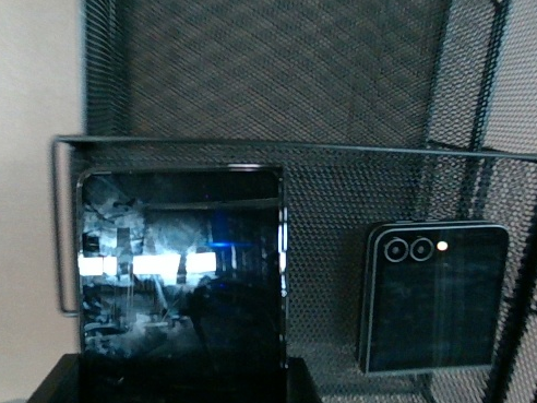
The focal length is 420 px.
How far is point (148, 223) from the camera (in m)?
0.137
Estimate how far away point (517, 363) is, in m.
0.240
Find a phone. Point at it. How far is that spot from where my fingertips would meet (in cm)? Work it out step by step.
Where the fingertips would meet: at (186, 374), depth ≈ 16.4 cm
Phone: at (433, 273), depth ≈ 21.1 cm
Forward = object depth - fingertip depth = 21.1 - 16.4 = 4.7 cm
Right of the fingertips ≈ 12.1 cm
Down from the fingertips ≈ -3.3 cm
Distance = sqrt(forward^2 + right^2 + down^2) = sqrt(4.7^2 + 12.1^2 + (-3.3)^2) = 13.4 cm
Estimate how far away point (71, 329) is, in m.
0.357
